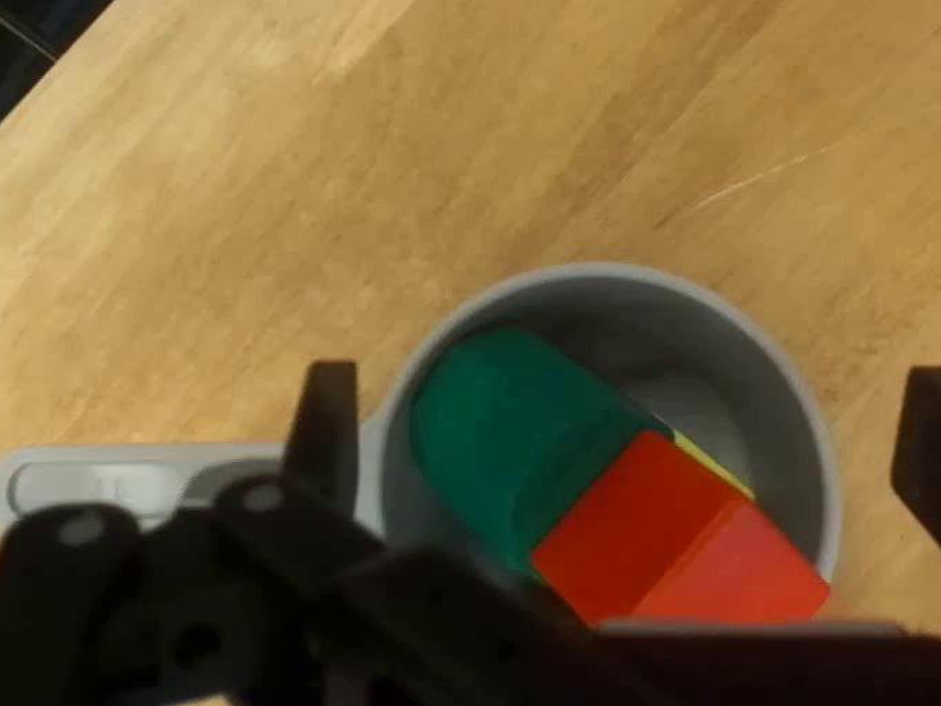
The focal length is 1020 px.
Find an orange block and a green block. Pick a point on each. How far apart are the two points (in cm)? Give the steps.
Orange block: pixel (661, 548), depth ≈ 15.8 cm
Green block: pixel (525, 423), depth ≈ 17.9 cm
Gap across the image ≈ 2.5 cm
Depth gap = 17.9 - 15.8 = 2.1 cm
Total distance = √(gap across the image² + depth gap²) = √(2.5² + 2.1²) = 3.3 cm
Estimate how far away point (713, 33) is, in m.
0.262
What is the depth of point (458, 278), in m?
0.262
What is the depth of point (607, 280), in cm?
20.0
